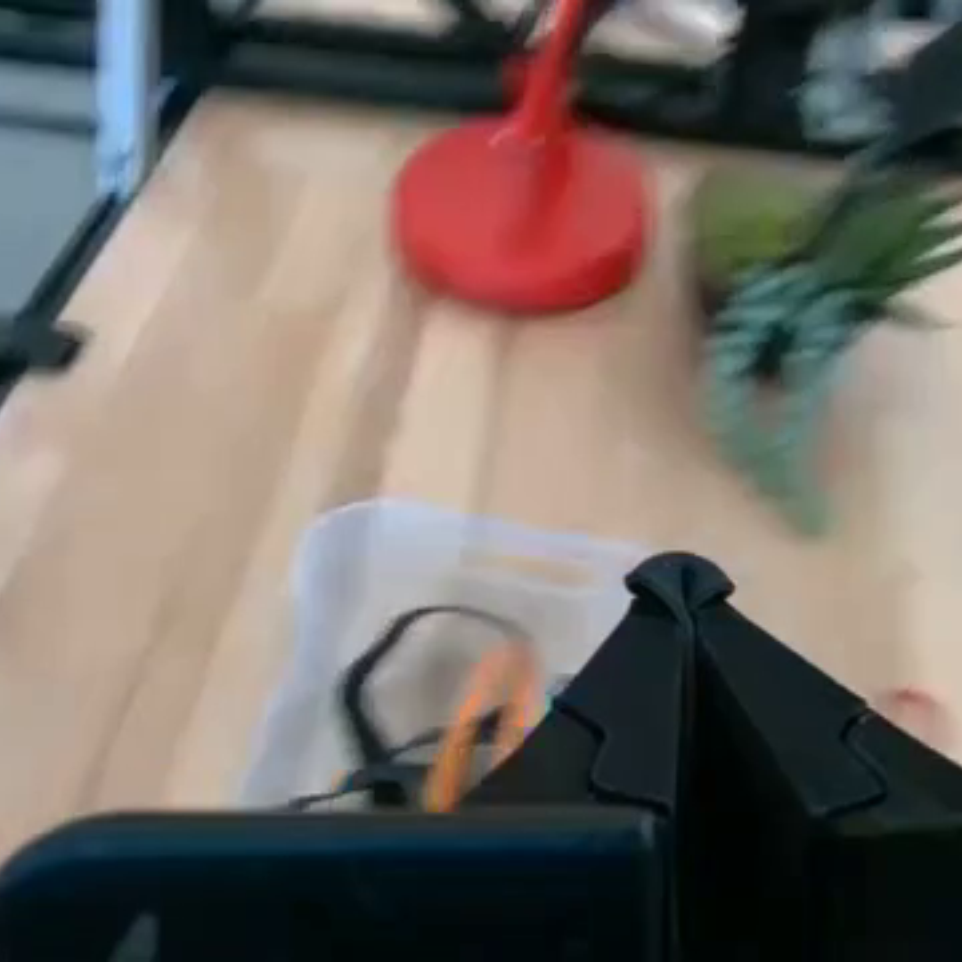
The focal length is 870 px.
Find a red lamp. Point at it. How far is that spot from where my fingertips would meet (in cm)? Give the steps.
Where the fingertips would meet: at (675, 636), depth ≈ 10.9 cm
Red lamp: at (519, 204), depth ≈ 46.1 cm
Ahead = object depth - fingertip depth = 46.1 - 10.9 = 35.2 cm
Right of the fingertips ≈ -4.9 cm
Down from the fingertips ≈ -17.0 cm
Total distance = √(ahead² + right² + down²) = √(35.2² + (-4.9)² + (-17.0)²) = 39.4 cm
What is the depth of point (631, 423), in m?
0.418
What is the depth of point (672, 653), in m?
0.088
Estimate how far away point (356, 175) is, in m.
0.511
